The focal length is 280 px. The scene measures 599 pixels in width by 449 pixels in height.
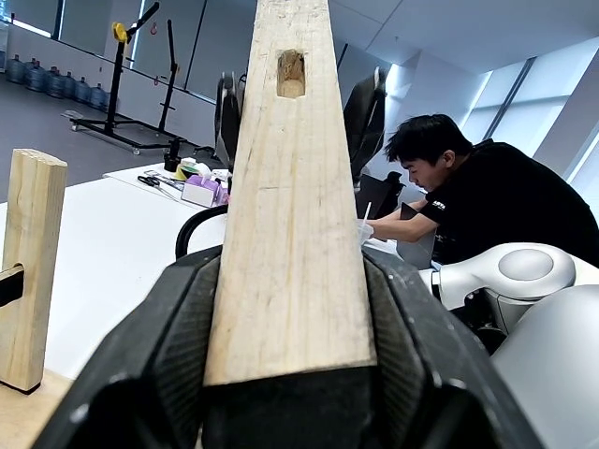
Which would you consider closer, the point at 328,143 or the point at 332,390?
the point at 332,390

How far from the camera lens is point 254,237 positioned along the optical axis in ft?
0.27

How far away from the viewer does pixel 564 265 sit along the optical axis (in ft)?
0.85

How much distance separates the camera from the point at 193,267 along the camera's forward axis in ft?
0.24

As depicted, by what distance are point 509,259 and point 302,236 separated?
0.30 meters

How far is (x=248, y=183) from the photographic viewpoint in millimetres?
92

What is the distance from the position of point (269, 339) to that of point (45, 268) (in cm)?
24.8

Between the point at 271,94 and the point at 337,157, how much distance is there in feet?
0.13

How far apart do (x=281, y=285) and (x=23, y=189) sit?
229mm

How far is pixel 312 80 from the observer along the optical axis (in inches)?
4.56

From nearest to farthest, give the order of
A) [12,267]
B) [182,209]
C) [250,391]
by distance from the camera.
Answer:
[250,391]
[12,267]
[182,209]

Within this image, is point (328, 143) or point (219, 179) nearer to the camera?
point (328, 143)

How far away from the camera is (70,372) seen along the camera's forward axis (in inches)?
12.13

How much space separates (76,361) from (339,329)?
15.31 inches

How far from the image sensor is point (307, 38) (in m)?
0.13

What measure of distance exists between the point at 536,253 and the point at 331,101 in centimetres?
28.4

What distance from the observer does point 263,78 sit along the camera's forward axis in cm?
11.7

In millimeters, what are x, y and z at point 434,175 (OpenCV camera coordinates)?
(443, -208, 927)

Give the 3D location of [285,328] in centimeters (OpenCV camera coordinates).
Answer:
(-0.3, 2.2, 6.8)

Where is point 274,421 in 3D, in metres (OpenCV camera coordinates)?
(-0.005, 0.039, 0.061)

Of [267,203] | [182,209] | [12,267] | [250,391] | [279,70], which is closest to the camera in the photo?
[250,391]

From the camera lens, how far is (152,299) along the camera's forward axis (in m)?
0.06

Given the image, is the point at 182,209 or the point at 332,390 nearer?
the point at 332,390
